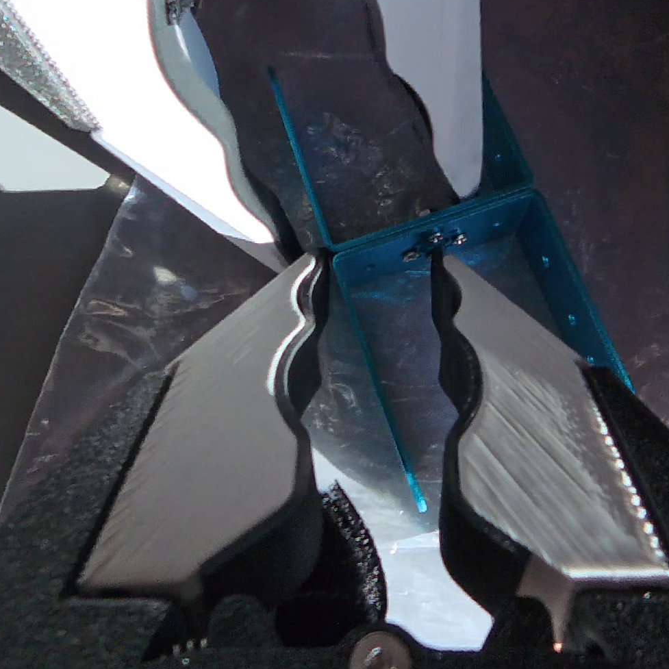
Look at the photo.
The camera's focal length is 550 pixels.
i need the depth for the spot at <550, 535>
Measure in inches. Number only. 2.6
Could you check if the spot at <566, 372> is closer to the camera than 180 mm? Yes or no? yes
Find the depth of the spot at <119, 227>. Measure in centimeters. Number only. 17.5
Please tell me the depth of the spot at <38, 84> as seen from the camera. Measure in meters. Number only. 0.111
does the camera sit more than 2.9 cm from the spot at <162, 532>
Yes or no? yes
